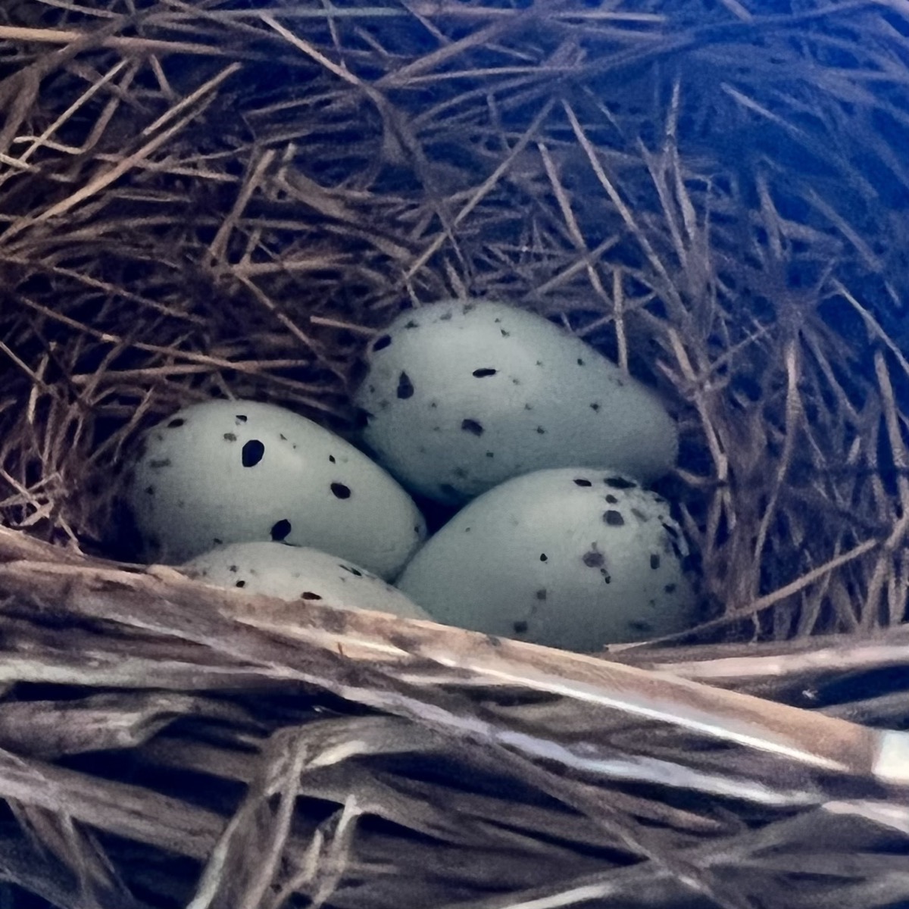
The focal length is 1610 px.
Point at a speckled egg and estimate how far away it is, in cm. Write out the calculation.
Location: (503, 401)
Edge pixels: (363, 385), (674, 426)
Apparent size = sqrt((674 - 363)^2 + (426 - 385)^2) = 314 px
Actual size ≈ 2.4 cm
Distance from the camera = focal length * actual size / apparent size = 1610 * 2.4 / 314 = 12.3 cm
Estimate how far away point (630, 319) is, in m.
0.13
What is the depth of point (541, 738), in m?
0.09
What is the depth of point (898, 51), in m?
0.12
